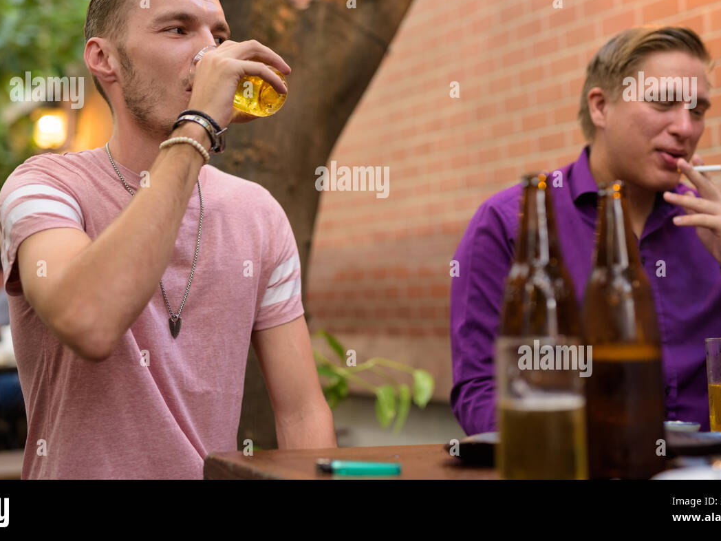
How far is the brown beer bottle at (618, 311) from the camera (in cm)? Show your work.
Endpoints: (616, 181), (627, 478)
True span ≈ 31.2 cm
Apparent span = √((627 - 616)² + (478 - 181)²) = 297 px
Focal length ≈ 850 px
Depth = focal length × true span / apparent span = 850 × 31.2 / 297 = 89.3 cm
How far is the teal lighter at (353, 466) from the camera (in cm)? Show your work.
Endpoints: (315, 466), (401, 470)
True span ≈ 9.4 cm
Apparent span = √((401 - 315)² + (470 - 466)²) = 86 px
Depth = focal length × true span / apparent span = 850 × 9.4 / 86 = 92.9 cm
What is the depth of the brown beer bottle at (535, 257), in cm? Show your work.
Endpoints: (544, 174), (538, 338)
True span ≈ 16.8 cm
Apparent span = √((544 - 538)² + (338 - 174)²) = 164 px
Depth = focal length × true span / apparent span = 850 × 16.8 / 164 = 87.1 cm
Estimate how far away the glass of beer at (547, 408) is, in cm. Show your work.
Endpoints: (542, 337), (541, 479)
True span ≈ 12.8 cm
Apparent span = √((542 - 541)² + (479 - 337)²) = 142 px
Depth = focal length × true span / apparent span = 850 × 12.8 / 142 = 76.6 cm
